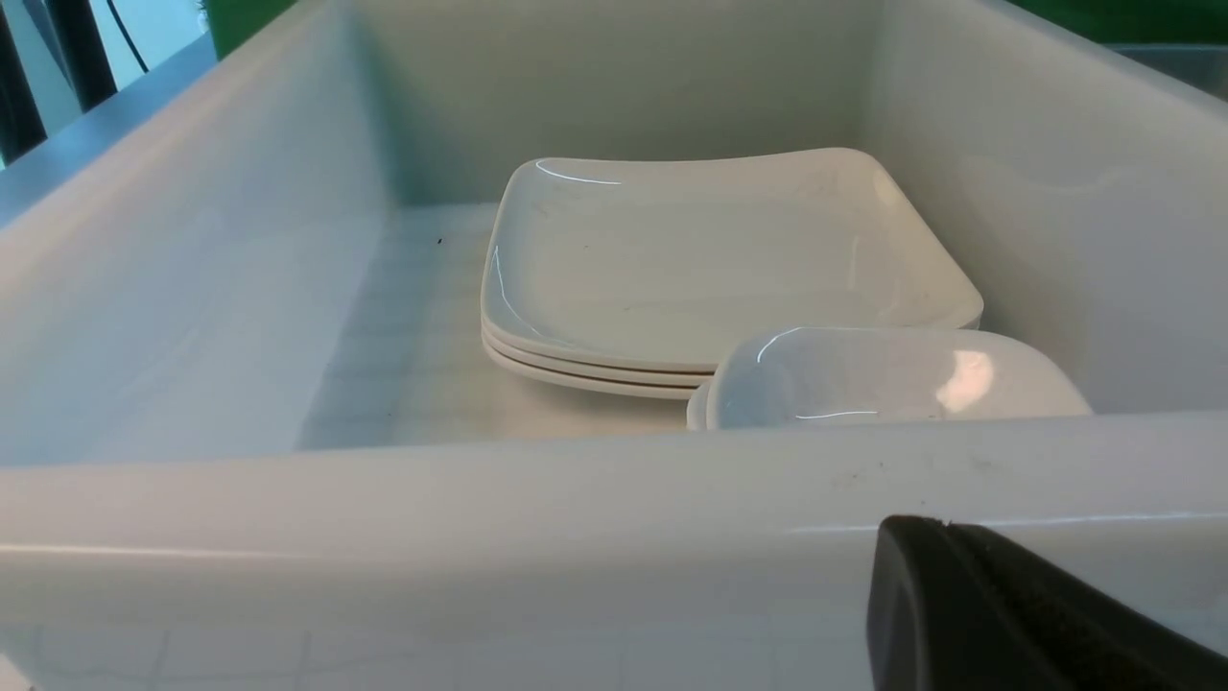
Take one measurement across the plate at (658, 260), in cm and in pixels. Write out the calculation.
Actual span ≈ 23.9 cm
Opposite edges: (486, 270), (948, 254)
Span in pixels = √((948 - 486)² + (270 - 254)²) = 462 px
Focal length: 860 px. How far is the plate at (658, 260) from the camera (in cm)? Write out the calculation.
Depth = focal length × actual span / span in pixels = 860 × 23.9 / 462 = 44.5 cm
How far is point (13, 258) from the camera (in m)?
0.23
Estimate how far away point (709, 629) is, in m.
0.14
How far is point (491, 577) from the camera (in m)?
0.13
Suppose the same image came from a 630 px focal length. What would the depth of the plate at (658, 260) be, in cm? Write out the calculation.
Depth = focal length × actual span / span in pixels = 630 × 23.9 / 462 = 32.6 cm
